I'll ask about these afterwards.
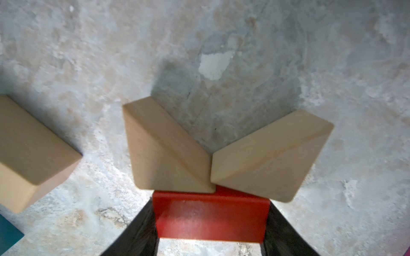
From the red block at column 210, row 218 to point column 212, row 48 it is 8.5 cm.
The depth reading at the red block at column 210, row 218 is 7.6 cm.
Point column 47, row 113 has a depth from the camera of 9.4 cm.
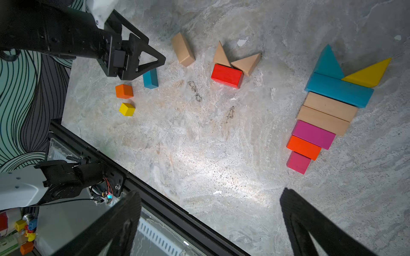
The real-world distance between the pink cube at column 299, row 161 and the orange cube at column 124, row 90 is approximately 43.5 cm.
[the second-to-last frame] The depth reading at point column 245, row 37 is 7.8 cm.
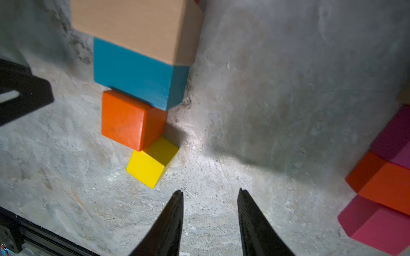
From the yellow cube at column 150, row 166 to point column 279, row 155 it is 9.6 cm.
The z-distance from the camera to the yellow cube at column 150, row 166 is 10.5 cm.
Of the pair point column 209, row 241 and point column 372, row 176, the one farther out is point column 209, row 241.
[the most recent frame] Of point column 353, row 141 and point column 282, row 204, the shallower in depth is point column 353, row 141.
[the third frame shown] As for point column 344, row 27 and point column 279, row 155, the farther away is point column 279, row 155.
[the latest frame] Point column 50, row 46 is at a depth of 11.6 cm.
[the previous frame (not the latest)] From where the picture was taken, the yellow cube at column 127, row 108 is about 38.5 cm away.
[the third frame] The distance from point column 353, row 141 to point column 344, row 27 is 6.5 cm.
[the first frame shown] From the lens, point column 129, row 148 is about 6.7 cm away.
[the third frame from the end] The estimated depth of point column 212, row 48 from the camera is 8.0 cm.
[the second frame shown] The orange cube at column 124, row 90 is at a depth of 38.4 cm.
